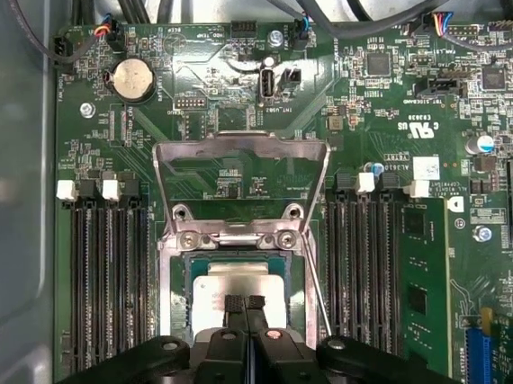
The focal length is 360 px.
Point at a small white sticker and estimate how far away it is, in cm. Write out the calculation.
Location: (426, 165)
Edge pixels: (413, 168), (438, 168)
Size in pixels = 438 - 413 = 25 px
Real size ≈ 1.3 cm
Distance from the camera = focal length × real size / size in pixels = 360 × 1.3 / 25 = 18.7 cm
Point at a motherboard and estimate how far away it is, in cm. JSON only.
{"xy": [270, 111], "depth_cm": 17.8}
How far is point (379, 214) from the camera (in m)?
0.171
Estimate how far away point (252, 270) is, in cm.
16.7
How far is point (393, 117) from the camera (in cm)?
17.8
